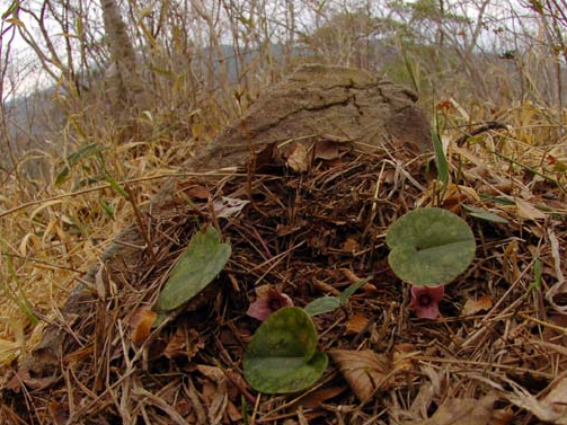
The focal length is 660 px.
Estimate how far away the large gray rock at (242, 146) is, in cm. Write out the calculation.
Endpoints: (20, 363), (425, 114)
Real span ≈ 41.6 cm
Span in pixels = √((425 − 20)² + (363 − 114)²) = 475 px
Depth = focal length × real span ÷ span in pixels = 660 × 41.6 ÷ 475 = 57.8 cm
